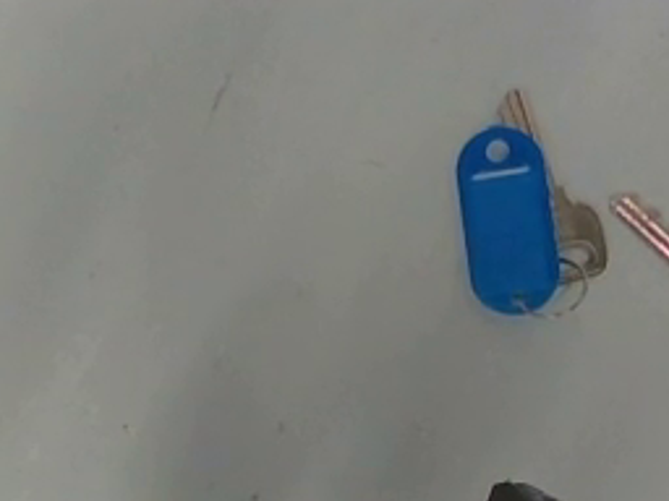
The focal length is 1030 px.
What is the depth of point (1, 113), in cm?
28.2
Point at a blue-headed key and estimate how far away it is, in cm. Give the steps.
Pixel: (497, 173)
Edge pixels: (497, 128), (520, 312)
Span in the image = sqrt((520 - 497)^2 + (312 - 128)^2) = 185 px
True span ≈ 4.8 cm
Depth = focal length * true span / span in the image = 1030 * 4.8 / 185 = 26.7 cm
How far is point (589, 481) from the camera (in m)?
0.26
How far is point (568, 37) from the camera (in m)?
0.26
